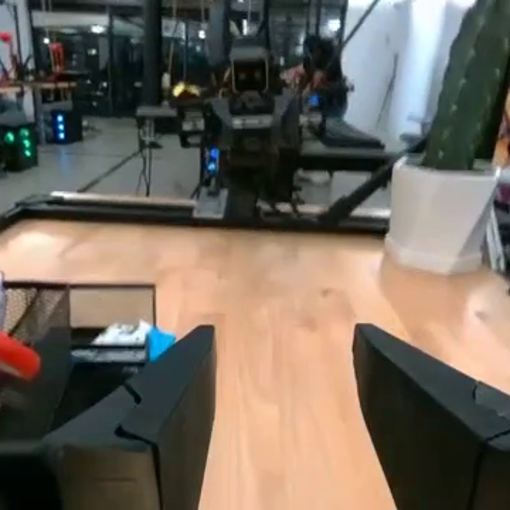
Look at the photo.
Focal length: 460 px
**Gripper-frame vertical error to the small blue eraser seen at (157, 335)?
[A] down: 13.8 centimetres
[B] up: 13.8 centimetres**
A

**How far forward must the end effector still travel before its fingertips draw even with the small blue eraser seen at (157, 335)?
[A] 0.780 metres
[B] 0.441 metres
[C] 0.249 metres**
C

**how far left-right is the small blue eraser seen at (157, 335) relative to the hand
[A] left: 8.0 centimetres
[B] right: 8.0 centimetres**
A

